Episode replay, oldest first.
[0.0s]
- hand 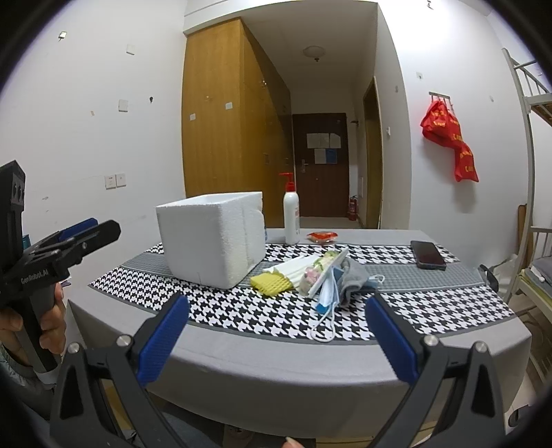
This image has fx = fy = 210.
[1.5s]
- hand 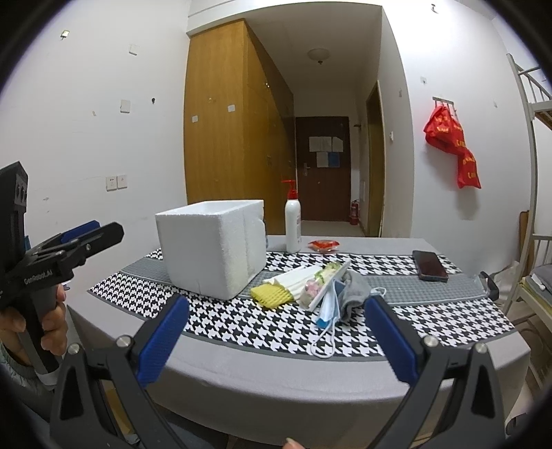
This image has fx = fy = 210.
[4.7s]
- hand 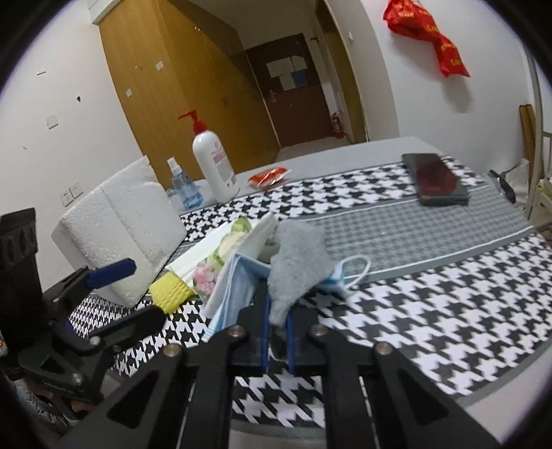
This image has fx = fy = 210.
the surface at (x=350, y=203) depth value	27.2 cm
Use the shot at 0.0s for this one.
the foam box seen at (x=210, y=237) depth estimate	35.1 cm
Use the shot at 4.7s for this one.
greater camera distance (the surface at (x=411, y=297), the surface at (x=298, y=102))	The surface at (x=298, y=102)
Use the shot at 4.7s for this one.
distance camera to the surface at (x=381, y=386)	5.0 cm
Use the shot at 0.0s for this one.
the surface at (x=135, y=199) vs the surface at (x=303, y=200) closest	The surface at (x=135, y=199)
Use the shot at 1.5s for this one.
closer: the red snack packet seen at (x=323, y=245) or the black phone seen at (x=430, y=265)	The black phone
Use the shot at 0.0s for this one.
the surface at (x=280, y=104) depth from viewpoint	278.0 cm
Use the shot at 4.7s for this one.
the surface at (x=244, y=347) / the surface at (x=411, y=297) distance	13.7 cm
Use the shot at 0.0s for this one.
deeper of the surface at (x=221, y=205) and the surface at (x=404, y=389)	The surface at (x=221, y=205)
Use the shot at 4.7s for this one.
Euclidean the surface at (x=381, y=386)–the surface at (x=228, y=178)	41.1 cm
